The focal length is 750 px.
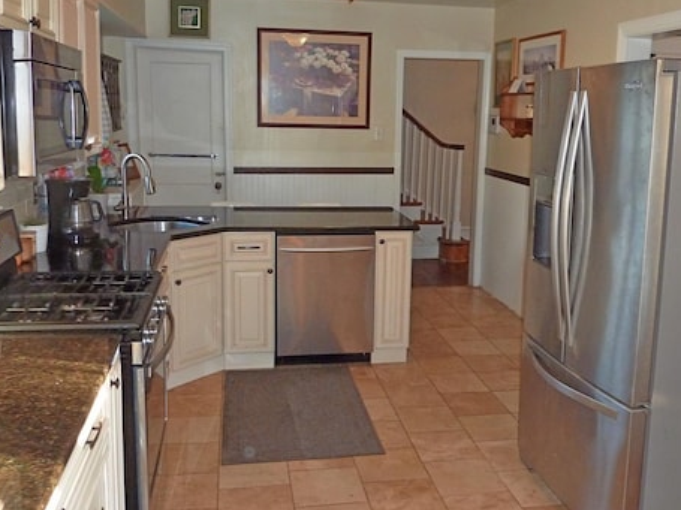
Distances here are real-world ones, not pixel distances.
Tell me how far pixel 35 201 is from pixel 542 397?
2.36m

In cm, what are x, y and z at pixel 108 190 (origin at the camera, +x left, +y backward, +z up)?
(137, -449, 38)

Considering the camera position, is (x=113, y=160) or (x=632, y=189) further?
(x=113, y=160)

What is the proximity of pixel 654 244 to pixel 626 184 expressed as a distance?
8.3 inches

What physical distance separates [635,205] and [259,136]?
4.30 m

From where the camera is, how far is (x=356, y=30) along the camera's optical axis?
6209 mm

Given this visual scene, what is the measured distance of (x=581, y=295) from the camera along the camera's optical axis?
8.63ft

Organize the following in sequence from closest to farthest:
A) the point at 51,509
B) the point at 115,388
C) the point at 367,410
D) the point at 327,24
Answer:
the point at 51,509 → the point at 115,388 → the point at 367,410 → the point at 327,24

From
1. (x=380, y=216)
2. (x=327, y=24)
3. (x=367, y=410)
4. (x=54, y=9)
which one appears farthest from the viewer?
(x=327, y=24)

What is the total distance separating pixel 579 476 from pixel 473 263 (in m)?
3.99

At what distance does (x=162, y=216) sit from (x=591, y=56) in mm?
2847

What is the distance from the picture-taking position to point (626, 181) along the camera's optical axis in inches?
93.9

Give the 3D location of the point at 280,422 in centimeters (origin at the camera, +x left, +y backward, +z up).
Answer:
(30, -376, -83)

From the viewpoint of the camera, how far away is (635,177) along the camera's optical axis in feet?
7.70

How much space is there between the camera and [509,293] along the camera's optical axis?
597 cm

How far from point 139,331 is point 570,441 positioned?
1.62m

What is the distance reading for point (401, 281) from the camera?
4472 millimetres

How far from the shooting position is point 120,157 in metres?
5.42

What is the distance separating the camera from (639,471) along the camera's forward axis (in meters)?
2.49

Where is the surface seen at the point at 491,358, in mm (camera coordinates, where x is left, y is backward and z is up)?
(-965, -4778, -658)

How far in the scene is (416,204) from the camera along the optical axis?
761cm

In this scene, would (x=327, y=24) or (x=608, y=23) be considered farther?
(x=327, y=24)

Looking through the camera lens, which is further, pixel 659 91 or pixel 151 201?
pixel 151 201
